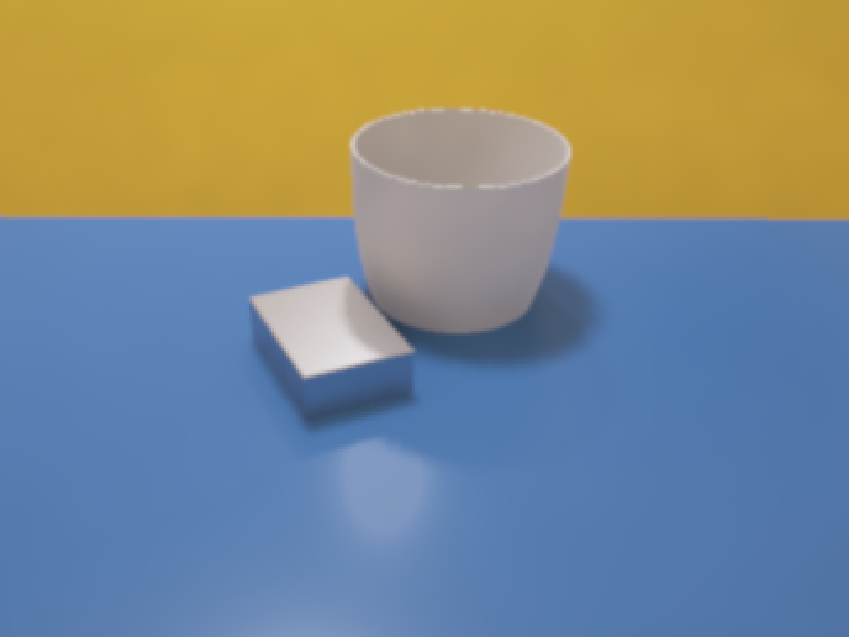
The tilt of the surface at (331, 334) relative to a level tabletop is 0°.
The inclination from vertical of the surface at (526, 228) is 2°.
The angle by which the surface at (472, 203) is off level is 90°.
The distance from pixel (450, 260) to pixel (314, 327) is 7.7 cm.
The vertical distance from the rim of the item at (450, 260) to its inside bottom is 8.0 cm.
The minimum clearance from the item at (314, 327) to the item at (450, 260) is 1.3 cm.
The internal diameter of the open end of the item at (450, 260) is 11.3 cm.
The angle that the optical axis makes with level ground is 31°.
